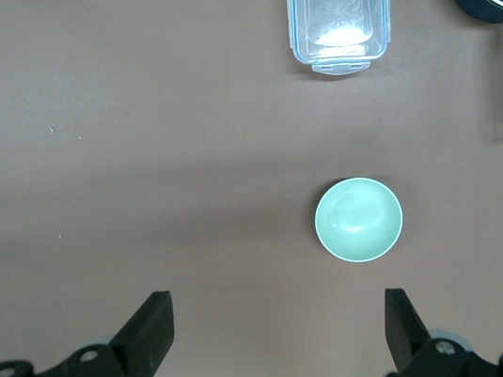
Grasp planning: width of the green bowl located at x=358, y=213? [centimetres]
13.8 cm
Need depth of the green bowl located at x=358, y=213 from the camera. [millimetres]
614 mm
